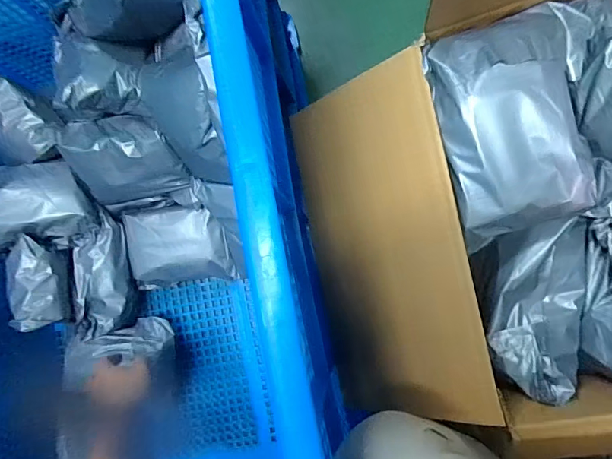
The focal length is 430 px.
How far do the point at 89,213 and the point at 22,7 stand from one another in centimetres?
29.2

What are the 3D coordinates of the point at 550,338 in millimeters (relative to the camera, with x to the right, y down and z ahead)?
(221, 98, 389)

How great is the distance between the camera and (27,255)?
2.007 feet

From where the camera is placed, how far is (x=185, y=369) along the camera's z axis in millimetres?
714

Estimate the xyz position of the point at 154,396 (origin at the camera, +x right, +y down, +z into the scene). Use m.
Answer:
(-0.229, 0.253, 0.652)

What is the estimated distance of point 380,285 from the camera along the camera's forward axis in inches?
16.69

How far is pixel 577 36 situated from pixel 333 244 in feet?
0.94

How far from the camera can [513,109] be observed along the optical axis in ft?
1.14

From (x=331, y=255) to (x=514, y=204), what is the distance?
190 mm

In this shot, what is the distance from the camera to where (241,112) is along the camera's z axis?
0.793 feet

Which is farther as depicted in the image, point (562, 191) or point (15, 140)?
point (15, 140)

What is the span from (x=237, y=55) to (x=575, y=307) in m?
0.37

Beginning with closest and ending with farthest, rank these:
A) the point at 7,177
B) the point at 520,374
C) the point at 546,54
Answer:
the point at 546,54 < the point at 520,374 < the point at 7,177

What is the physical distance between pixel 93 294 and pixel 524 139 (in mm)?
616

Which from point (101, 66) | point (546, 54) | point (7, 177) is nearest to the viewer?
point (546, 54)

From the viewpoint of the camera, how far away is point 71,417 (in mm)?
700

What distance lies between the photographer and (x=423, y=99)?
0.38 meters

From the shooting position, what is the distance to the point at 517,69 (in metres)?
0.34

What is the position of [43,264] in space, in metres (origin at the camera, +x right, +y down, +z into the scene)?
(-0.382, 0.052, 0.628)

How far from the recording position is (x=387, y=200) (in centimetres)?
40.8

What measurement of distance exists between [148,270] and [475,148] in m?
0.53

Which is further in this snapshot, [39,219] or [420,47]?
[39,219]

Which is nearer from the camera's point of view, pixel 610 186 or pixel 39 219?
pixel 610 186
